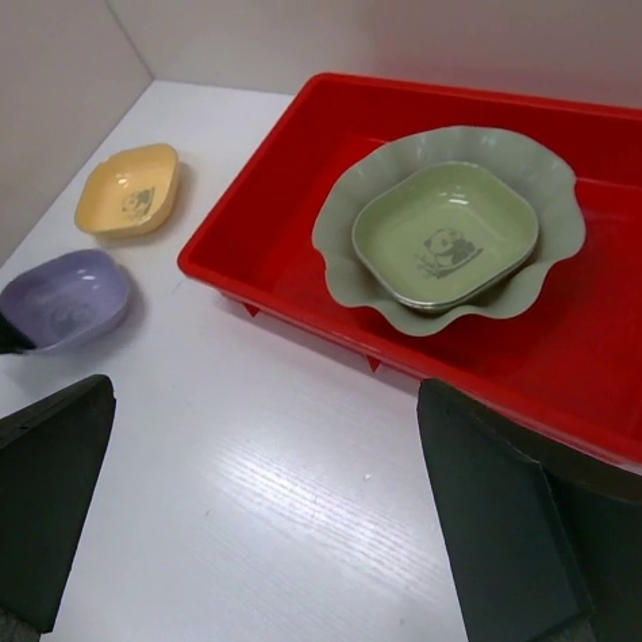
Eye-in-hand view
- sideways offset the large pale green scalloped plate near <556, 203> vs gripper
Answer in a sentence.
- I'd say 0.23 metres to the right.
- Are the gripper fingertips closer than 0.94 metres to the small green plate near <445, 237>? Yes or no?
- yes
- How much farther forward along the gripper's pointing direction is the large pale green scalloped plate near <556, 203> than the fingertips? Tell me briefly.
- Around 0.28 metres to go.
